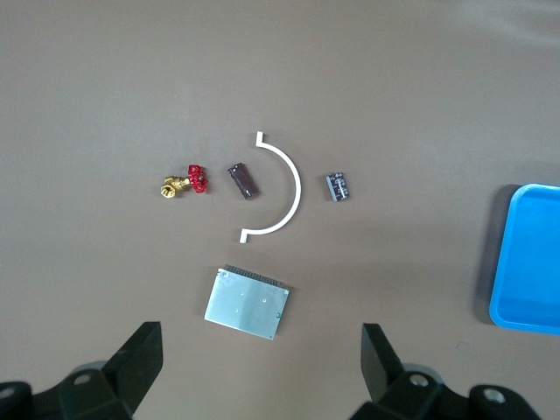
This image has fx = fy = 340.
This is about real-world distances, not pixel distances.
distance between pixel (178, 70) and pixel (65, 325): 21in
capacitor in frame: true
